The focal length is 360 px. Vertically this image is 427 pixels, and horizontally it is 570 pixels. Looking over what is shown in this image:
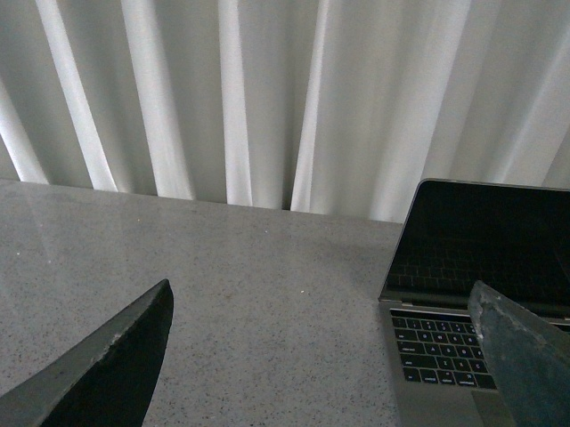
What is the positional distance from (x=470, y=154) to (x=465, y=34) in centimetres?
21.1

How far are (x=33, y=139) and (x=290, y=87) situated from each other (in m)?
0.515

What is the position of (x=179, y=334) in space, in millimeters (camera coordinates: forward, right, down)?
(436, -130, 142)

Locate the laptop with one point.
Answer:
[463, 293]

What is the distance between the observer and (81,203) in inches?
27.57

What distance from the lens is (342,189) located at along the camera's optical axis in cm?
68.2

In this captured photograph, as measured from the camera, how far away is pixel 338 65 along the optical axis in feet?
1.751

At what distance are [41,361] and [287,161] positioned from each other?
1.566 feet

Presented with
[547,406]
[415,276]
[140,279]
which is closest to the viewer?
[547,406]

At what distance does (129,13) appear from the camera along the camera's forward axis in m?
0.526

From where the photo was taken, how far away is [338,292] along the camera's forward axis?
20.29 inches

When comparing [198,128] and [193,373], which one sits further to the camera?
[198,128]

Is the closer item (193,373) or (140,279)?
(193,373)

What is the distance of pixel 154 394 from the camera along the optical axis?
367mm

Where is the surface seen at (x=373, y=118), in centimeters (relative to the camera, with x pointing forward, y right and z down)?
(61.3, 15.3, -17.4)

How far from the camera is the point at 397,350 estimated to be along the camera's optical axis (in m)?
0.426

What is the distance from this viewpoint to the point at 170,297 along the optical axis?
0.097 m

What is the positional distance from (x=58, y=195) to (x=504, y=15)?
838mm
